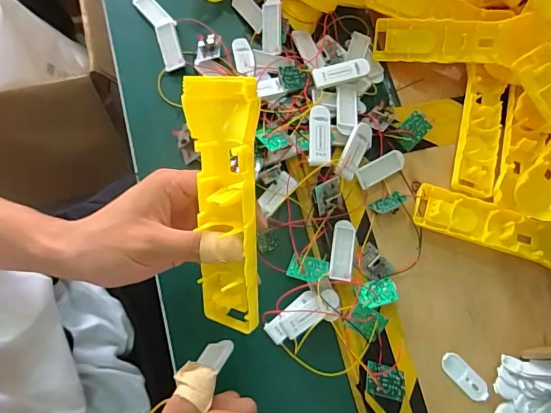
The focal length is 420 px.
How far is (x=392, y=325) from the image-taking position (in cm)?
37.5

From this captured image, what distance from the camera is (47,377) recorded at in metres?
0.38

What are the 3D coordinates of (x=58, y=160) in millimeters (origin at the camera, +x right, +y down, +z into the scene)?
(-385, -82, 770)

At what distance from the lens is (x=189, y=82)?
257 millimetres

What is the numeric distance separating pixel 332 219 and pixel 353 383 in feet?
0.50

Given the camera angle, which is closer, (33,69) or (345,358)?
(345,358)

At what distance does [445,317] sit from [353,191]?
14.8 centimetres

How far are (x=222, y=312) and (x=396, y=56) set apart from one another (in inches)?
13.03

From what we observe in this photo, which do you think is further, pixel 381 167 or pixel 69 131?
pixel 69 131

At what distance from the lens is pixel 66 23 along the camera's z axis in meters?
1.23

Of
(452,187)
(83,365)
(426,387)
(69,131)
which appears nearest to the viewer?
(426,387)

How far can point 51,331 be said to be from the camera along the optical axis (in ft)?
1.29

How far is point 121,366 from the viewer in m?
0.50

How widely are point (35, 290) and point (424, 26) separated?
45.0 cm

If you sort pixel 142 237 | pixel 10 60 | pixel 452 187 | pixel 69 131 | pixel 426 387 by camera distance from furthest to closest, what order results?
pixel 69 131
pixel 10 60
pixel 452 187
pixel 426 387
pixel 142 237

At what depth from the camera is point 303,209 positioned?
1.366 feet

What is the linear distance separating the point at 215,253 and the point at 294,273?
136mm

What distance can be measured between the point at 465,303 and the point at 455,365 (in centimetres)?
5.7

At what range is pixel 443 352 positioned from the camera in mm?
374

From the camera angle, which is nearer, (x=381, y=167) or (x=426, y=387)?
(x=426, y=387)

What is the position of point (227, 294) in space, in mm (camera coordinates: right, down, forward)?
(-32, 60, 285)

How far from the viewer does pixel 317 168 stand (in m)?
0.40

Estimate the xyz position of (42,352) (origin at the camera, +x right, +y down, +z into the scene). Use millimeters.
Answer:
(-206, 130, 379)
